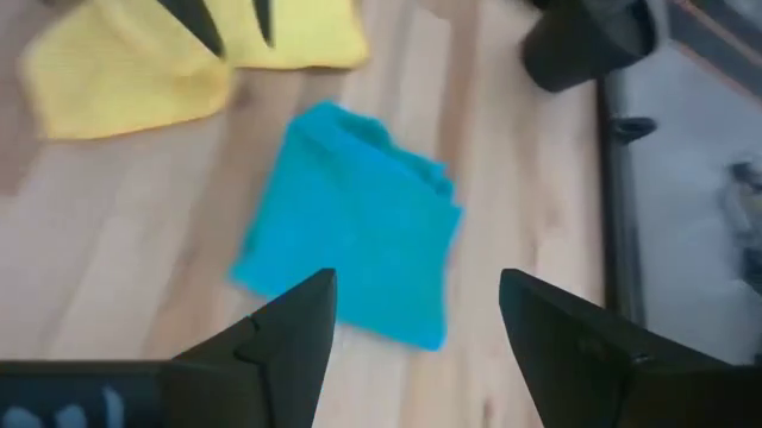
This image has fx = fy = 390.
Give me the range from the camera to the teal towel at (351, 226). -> 0.281 m
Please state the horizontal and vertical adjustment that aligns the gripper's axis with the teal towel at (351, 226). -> left by 0.033 m; down by 0.049 m
